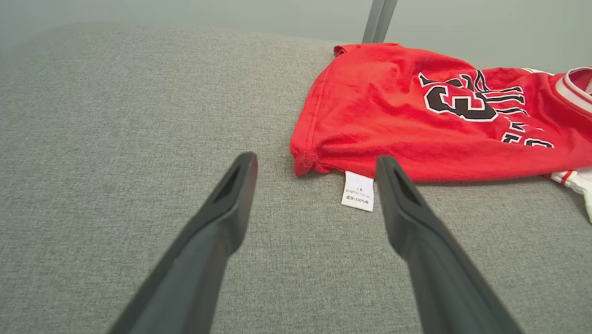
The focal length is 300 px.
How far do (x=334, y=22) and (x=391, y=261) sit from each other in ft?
2.24

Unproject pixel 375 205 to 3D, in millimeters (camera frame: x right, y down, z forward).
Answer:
(63, 30, 233)

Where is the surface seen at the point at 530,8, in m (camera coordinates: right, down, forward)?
(0.650, -0.436, 0.751)

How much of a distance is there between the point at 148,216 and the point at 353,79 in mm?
227

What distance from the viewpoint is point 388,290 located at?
19.7 centimetres

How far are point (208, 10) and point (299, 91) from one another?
1.694ft

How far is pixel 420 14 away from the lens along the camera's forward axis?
2.441ft

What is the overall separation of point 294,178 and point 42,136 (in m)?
0.20

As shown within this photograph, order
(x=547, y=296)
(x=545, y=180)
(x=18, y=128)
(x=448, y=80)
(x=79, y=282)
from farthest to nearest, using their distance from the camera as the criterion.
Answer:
(x=448, y=80)
(x=545, y=180)
(x=18, y=128)
(x=547, y=296)
(x=79, y=282)

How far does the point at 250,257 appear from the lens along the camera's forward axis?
197 millimetres

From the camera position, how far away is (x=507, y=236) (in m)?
0.23

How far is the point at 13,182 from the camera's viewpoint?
208 millimetres

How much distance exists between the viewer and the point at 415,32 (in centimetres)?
77.8

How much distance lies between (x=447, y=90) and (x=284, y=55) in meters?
0.20

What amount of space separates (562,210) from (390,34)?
0.66 metres

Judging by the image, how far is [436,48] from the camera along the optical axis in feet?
2.68

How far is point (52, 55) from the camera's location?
0.33 m

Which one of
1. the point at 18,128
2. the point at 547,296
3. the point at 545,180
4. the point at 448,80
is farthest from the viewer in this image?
the point at 448,80

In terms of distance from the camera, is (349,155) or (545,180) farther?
(545,180)

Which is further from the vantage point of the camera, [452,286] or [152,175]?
[152,175]

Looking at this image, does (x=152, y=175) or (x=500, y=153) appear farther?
(x=500, y=153)

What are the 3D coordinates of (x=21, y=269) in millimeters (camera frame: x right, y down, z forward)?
(-159, 60, 175)

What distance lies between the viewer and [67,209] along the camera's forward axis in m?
0.20
